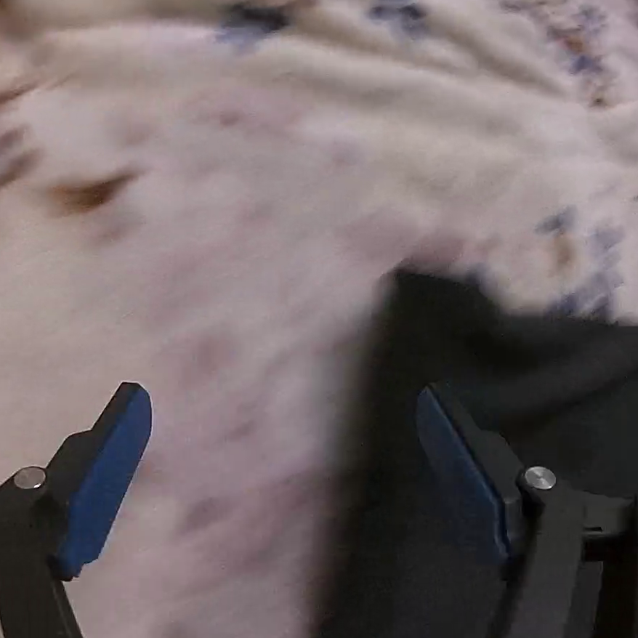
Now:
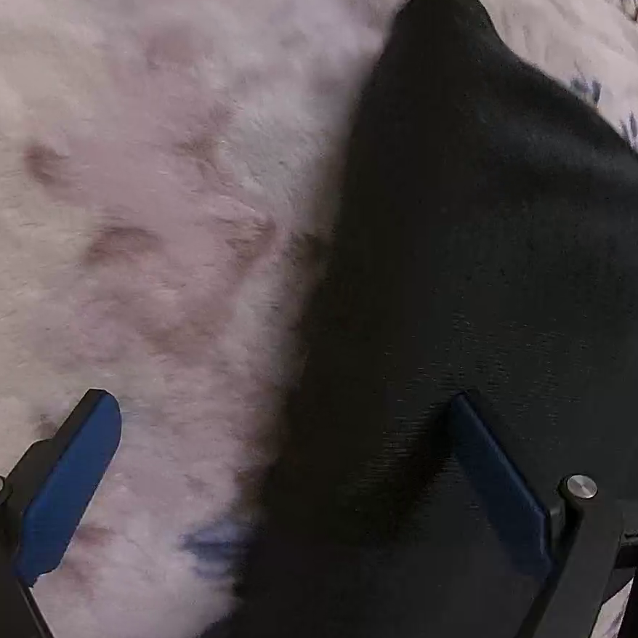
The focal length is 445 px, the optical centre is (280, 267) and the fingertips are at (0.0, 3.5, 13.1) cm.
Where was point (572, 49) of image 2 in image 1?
[544, 190]
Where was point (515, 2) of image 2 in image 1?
[488, 168]
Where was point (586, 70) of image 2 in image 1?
[556, 204]
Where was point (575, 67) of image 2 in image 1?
[547, 210]
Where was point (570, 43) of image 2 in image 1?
[541, 184]
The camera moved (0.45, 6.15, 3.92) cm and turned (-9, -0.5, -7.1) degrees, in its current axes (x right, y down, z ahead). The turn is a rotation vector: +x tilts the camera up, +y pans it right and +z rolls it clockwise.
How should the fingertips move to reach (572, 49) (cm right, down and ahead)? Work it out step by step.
Same point in image 1: (544, 190)
Lens distortion: too large to triangulate
Depth ≈ 19.7 cm
Right of the camera ≈ 17.3 cm
Down from the camera ≈ -12.9 cm
From the fingertips = (right, down, depth) - fingertips = (17.3, -12.9, 19.7) - (0.0, 3.5, 13.1) = (17.3, -16.4, 6.6) cm
Would closing now pinch that exact spot? no
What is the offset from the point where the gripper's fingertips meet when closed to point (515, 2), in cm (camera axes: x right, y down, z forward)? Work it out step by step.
Same point in image 1: (488, 168)
Lens distortion: too large to triangulate
Depth ≈ 17.7 cm
Right of the camera ≈ 12.3 cm
Down from the camera ≈ -13.8 cm
From the fingertips = (right, down, depth) - fingertips = (12.3, -13.8, 17.7) - (0.0, 3.5, 13.1) = (12.3, -17.3, 4.6) cm
Would closing now pinch that exact spot? no
